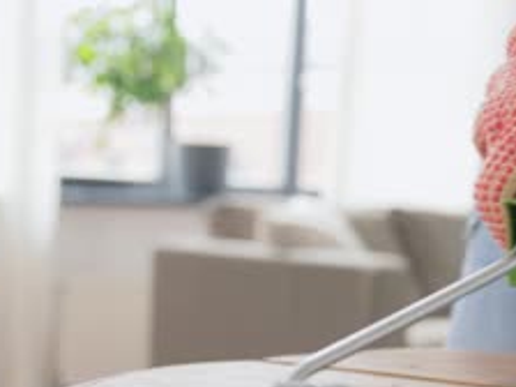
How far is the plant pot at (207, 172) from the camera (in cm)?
422.3
